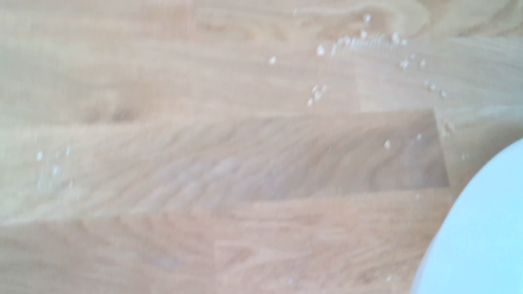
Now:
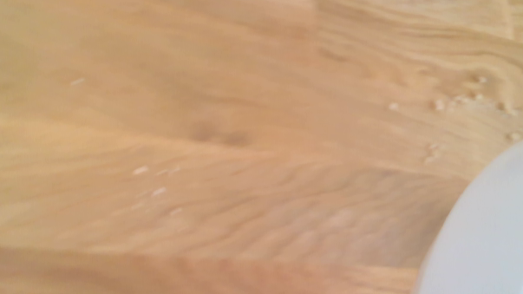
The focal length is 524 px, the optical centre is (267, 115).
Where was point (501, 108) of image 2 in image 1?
[390, 40]
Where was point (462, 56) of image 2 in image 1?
[348, 0]
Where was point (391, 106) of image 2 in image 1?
[271, 60]
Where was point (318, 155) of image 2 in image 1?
[200, 117]
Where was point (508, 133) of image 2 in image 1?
[398, 62]
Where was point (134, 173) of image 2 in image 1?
[35, 158]
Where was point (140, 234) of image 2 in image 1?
[44, 204]
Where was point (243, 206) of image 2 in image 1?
[131, 170]
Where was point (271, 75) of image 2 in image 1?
[150, 57]
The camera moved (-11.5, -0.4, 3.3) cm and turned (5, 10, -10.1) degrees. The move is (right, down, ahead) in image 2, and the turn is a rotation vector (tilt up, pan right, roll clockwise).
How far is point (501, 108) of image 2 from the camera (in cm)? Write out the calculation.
Match in image 1: (390, 40)
Lens distortion: small
With the camera's turn undone = (390, 40) rotated by (-5, -10, 10.1) degrees = (303, 101)
Parallax in x = 303 - 501 = -198 px
Pixels from centre = 303 - 267 = 36 px
Depth = (focal length * move right - pixels from centre * move ahead) / parallax = (524 * (-11.5) - 36 * 3.3) / (-198) = (-6026 - 118.8) / (-198) = -6144.8 / (-198) = 31.0 cm
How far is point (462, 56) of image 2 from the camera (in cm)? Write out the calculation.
Match in image 1: (348, 0)
Lens distortion: small
With the camera's turn undone = (348, 0) rotated by (-5, -10, 10.1) degrees = (270, 56)
Parallax in x = 270 - 462 = -192 px
Pixels from centre = 270 - 267 = 3 px
Depth = (focal length * move right - pixels from centre * move ahead) / parallax = (524 * (-11.5) - 3 * 3.3) / (-192) = (-6026 - 9.9) / (-192) = -6035.9 / (-192) = 31.4 cm
